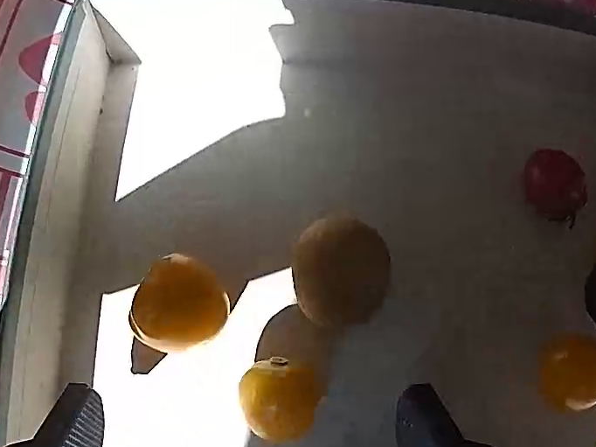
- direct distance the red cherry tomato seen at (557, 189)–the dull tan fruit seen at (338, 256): 7.1 centimetres
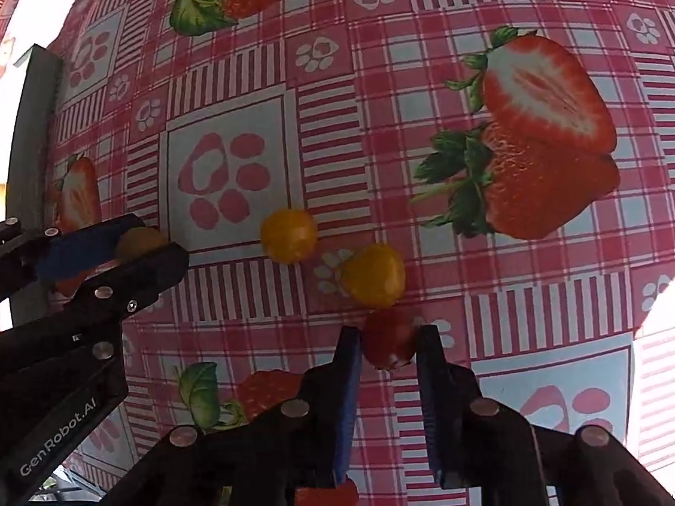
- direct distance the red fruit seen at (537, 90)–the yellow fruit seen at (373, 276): 9.7 centimetres
